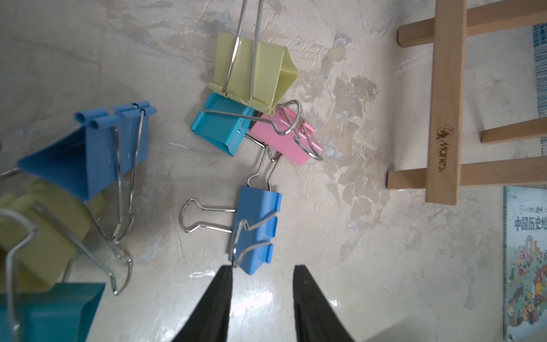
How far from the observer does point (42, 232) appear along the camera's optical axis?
6.5cm

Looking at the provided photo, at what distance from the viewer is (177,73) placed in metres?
0.12

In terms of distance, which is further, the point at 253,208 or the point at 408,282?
the point at 408,282

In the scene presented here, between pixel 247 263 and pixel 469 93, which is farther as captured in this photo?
pixel 469 93

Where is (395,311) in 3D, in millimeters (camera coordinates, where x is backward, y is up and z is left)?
(-205, -146, -140)

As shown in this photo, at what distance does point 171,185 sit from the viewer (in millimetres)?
121

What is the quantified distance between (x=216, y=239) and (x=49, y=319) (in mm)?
78

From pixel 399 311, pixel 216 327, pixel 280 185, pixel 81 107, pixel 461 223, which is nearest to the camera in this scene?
pixel 216 327

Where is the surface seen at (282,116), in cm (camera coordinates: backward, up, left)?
(-13.5, 3.3, -1.2)

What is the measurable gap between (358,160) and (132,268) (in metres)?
0.20

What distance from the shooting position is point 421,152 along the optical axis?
9.03 inches

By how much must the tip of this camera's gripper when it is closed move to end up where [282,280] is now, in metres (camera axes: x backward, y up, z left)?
(-0.056, -0.035, -0.014)

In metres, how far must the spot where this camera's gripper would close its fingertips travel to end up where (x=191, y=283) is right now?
0.06

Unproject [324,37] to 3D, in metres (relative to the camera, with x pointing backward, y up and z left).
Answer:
(-0.174, 0.109, -0.054)

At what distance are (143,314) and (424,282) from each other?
0.948 ft

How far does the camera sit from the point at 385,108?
205 mm

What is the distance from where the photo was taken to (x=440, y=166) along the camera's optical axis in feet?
0.54

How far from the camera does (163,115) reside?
4.72 inches

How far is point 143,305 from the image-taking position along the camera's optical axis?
4.49 inches

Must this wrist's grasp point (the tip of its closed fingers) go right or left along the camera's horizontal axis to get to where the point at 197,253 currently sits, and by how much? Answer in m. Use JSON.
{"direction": "left", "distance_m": 0.045}

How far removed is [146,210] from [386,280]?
233 millimetres

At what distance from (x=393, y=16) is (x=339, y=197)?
0.20 m

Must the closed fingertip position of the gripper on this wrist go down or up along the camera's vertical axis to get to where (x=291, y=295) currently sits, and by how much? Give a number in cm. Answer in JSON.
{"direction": "down", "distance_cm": 4.8}

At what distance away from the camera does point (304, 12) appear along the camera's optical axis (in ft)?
0.54

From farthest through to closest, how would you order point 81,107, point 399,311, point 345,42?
1. point 399,311
2. point 345,42
3. point 81,107

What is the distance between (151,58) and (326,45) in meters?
0.14
